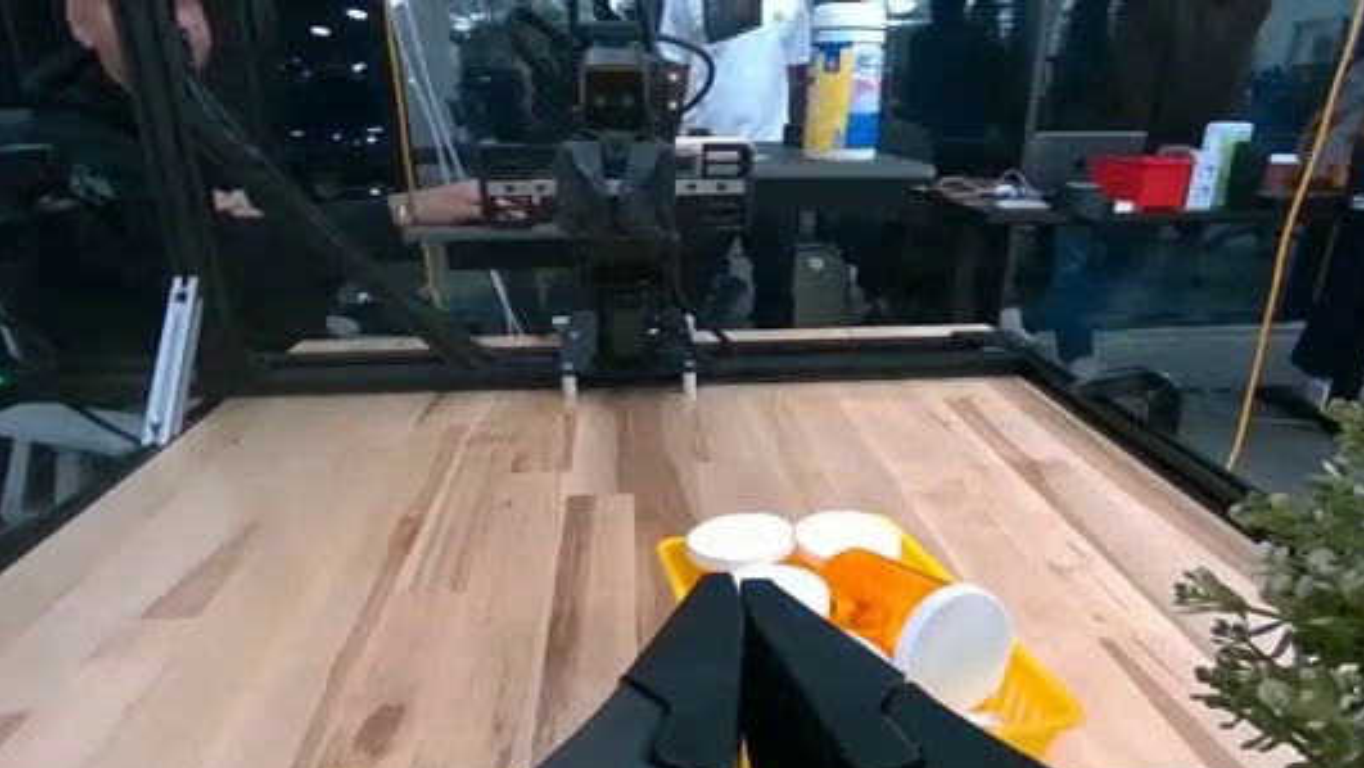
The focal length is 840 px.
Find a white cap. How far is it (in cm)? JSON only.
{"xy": [743, 540], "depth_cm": 35.2}
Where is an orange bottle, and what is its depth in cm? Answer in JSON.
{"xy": [879, 589], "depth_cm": 32.8}
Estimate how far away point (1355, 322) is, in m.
2.55
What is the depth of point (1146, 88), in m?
2.77
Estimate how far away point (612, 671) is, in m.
0.38
